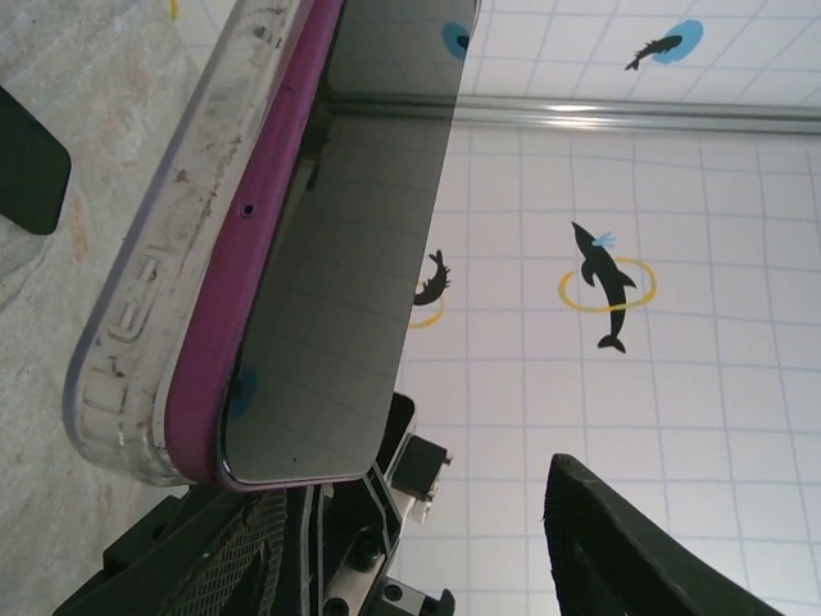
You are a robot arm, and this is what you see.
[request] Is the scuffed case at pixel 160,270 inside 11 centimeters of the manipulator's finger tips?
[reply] yes
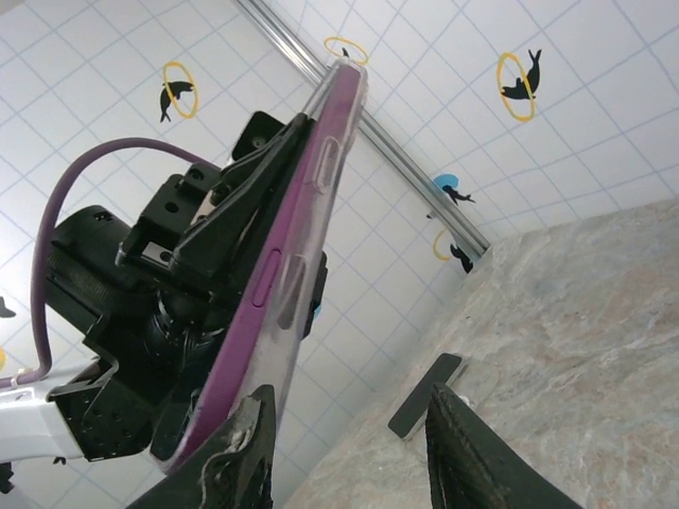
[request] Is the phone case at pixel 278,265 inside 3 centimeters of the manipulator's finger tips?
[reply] no
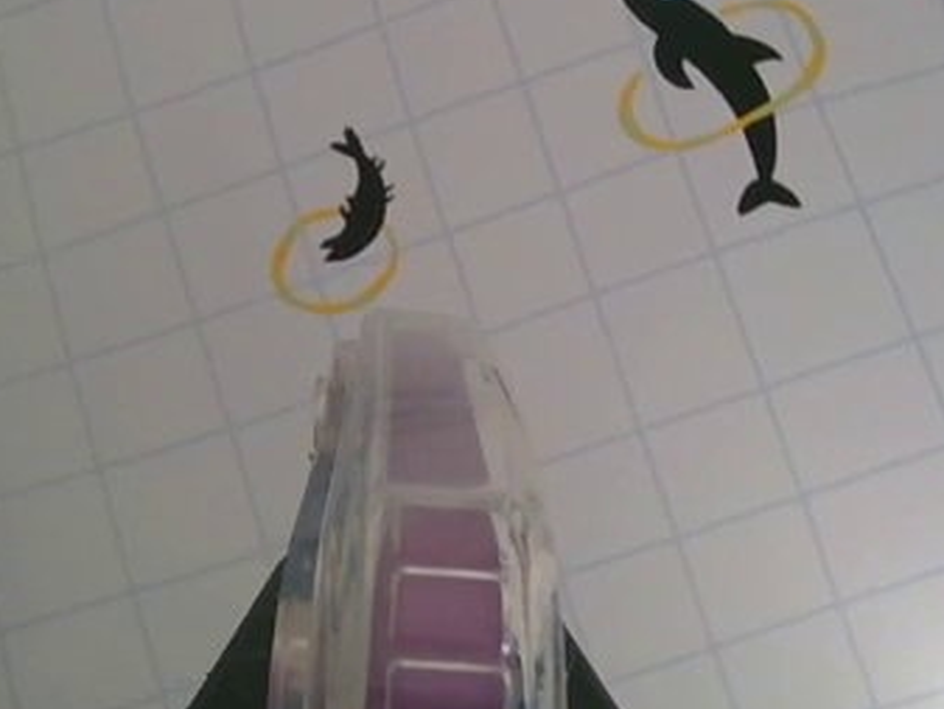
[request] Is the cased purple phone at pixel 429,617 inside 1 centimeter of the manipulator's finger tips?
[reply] no
